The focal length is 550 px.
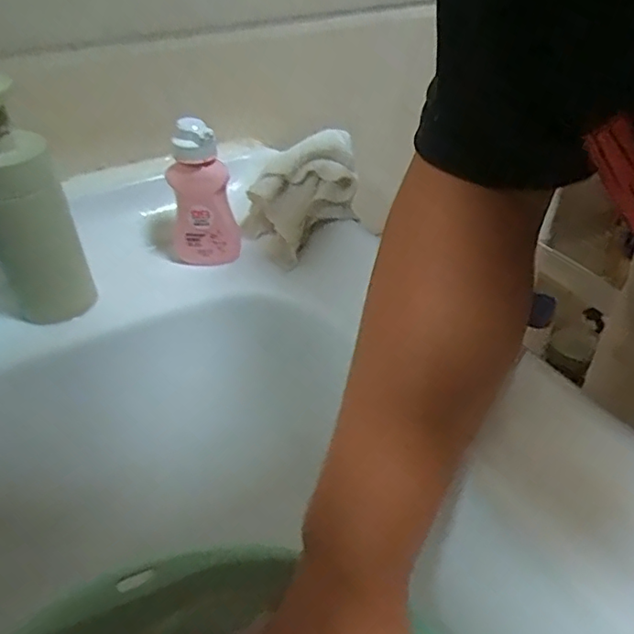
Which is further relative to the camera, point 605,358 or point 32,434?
point 605,358

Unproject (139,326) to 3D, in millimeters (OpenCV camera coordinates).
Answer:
(-125, 7, 390)

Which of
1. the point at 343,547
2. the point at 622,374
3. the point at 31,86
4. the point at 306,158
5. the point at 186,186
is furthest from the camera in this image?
the point at 622,374

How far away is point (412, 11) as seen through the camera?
1.708ft

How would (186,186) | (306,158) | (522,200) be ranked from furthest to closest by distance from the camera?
(306,158) → (186,186) → (522,200)

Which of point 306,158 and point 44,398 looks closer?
point 44,398

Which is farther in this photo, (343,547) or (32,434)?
(32,434)

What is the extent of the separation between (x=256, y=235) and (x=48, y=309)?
0.600ft

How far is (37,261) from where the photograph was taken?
41.0 cm

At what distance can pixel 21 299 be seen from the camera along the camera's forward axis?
0.430m

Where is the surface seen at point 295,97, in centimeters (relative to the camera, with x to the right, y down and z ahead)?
(-1.9, -19.7, 49.8)

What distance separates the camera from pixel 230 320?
0.434 meters

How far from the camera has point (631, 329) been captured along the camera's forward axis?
0.496 meters

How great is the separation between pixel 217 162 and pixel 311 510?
252 mm

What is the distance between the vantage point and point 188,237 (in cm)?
42.4

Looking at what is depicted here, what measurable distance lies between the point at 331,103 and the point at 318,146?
89 millimetres

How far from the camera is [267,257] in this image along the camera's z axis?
458 mm

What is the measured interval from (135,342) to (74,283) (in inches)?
4.47

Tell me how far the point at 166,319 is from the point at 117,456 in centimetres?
10.9

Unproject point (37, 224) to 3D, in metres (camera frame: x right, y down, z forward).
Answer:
(-0.189, -0.063, 0.375)

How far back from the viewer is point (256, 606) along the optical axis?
296 mm

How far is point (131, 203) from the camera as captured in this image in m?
0.443

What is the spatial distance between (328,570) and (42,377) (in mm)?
219
